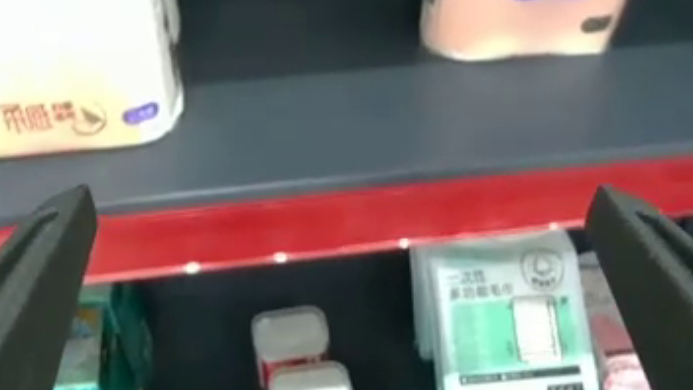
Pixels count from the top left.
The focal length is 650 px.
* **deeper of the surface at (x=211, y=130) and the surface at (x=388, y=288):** the surface at (x=388, y=288)
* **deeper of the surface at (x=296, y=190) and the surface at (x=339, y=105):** the surface at (x=339, y=105)
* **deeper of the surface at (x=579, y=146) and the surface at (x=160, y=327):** the surface at (x=160, y=327)
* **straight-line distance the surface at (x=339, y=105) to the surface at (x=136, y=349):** 0.408 m
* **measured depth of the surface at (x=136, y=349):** 0.702 m
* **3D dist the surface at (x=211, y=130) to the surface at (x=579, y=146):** 0.244 m
